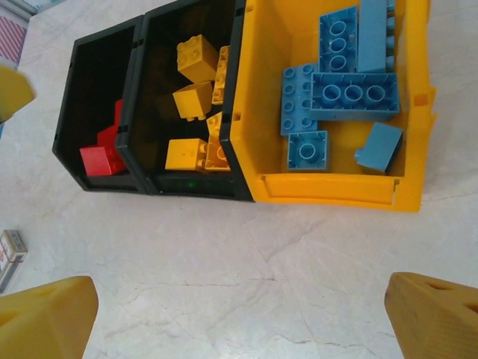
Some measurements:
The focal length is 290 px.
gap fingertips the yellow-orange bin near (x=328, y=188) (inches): 5.2
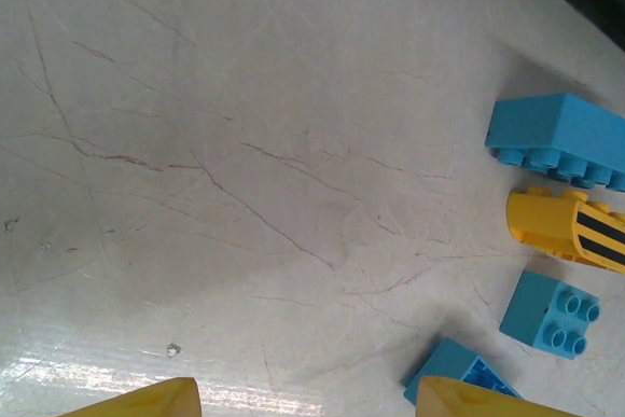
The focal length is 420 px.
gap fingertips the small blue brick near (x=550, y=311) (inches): 5.4
